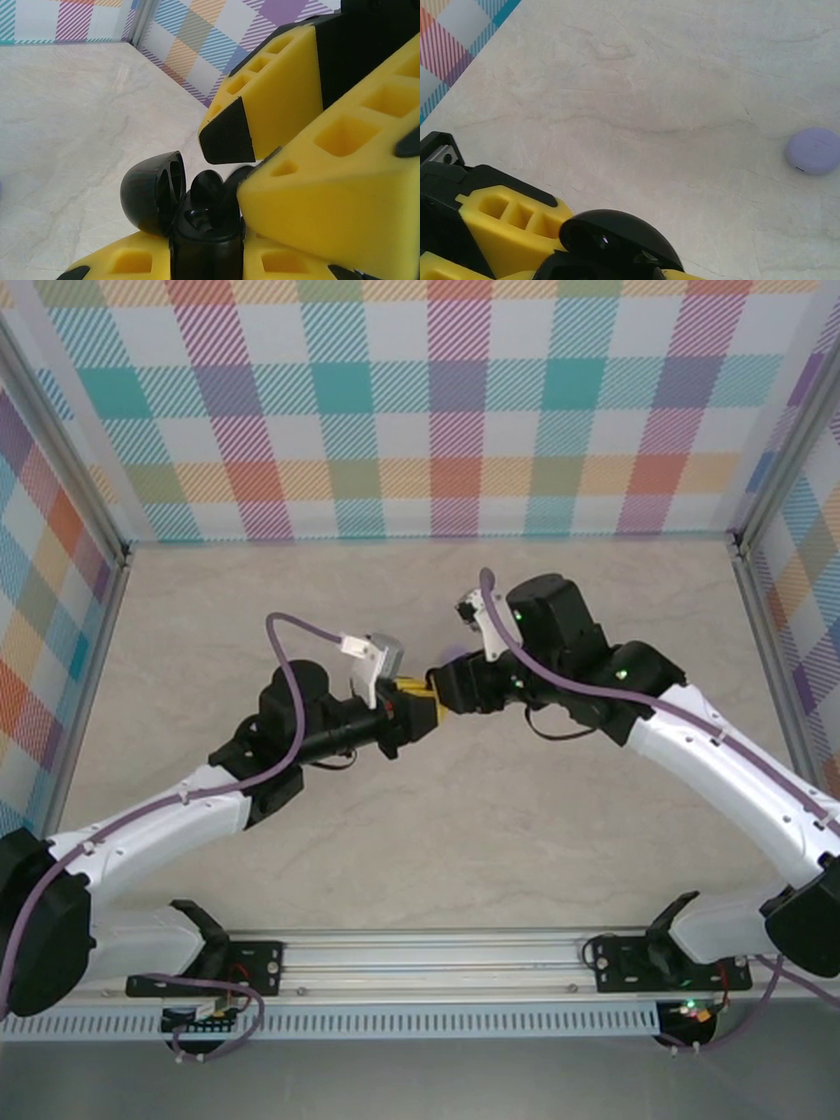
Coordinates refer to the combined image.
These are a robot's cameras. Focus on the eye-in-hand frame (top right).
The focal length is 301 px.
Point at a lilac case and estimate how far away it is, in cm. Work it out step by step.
Location: (813, 150)
Opposite edges: (811, 127), (811, 175)
Span in pixels = 175 − 127 = 48 px
Actual span ≈ 5.1 cm
Distance = focal length × actual span ÷ span in pixels = 301 × 5.1 ÷ 48 = 32.0 cm
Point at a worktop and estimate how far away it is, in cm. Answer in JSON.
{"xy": [656, 102], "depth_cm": 41.5}
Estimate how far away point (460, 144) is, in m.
0.54
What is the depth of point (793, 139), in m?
0.32
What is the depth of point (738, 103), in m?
0.37
